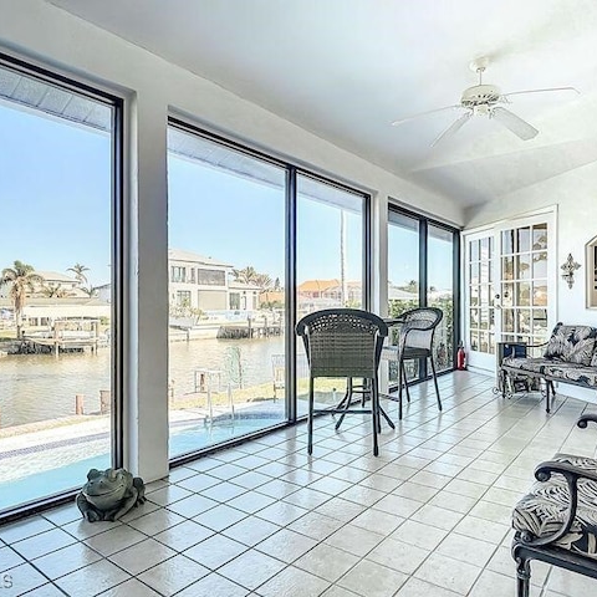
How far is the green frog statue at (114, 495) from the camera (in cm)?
236.9
